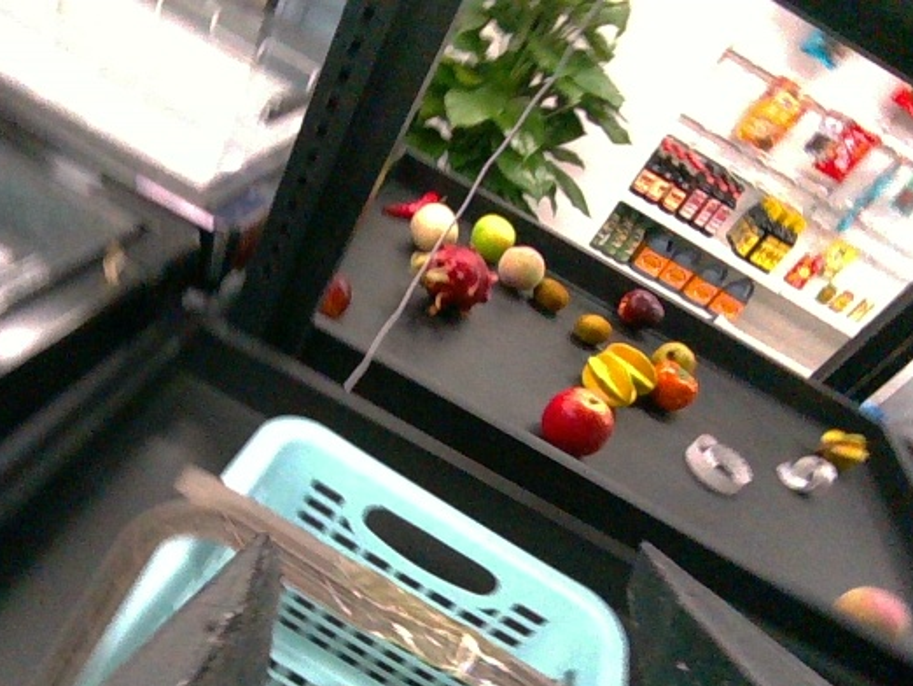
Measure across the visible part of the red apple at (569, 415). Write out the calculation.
Physical span ≈ 9.7 cm
Edge pixels: (548, 402), (607, 440)
Span in pixels = √((607 − 548)² + (440 − 402)²) = 70 px
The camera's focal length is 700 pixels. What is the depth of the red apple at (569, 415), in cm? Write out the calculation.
Depth = focal length × physical span ÷ span in pixels = 700 × 9.7 ÷ 70 = 97.0 cm
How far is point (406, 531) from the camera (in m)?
0.507
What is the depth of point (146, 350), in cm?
67.3
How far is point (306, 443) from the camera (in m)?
0.487
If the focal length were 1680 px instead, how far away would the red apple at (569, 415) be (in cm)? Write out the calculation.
Depth = focal length × physical span ÷ span in pixels = 1680 × 9.7 ÷ 70 = 232.8 cm
